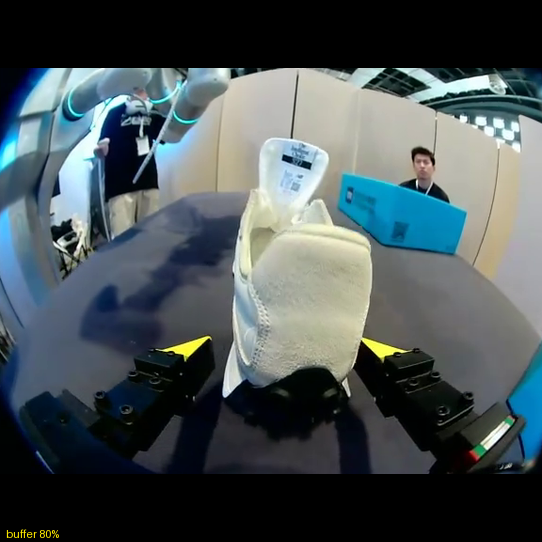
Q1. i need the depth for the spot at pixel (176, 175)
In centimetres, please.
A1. About 168.3 centimeters

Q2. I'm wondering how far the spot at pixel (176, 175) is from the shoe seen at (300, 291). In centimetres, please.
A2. About 212.7 centimeters

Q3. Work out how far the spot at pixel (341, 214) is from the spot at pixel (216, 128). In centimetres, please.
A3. About 175.0 centimeters

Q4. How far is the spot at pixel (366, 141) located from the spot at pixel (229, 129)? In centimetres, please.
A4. About 130.4 centimeters

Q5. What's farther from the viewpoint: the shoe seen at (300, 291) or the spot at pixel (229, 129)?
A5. The spot at pixel (229, 129)

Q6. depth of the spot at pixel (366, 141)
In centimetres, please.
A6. About 137.6 centimeters

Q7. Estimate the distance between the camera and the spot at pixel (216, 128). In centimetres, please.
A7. About 154.5 centimeters

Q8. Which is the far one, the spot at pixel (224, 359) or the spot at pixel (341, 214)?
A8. The spot at pixel (341, 214)

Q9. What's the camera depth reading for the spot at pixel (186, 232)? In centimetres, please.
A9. About 39.5 centimeters

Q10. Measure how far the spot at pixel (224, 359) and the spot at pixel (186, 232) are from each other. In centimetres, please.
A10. About 32.4 centimeters

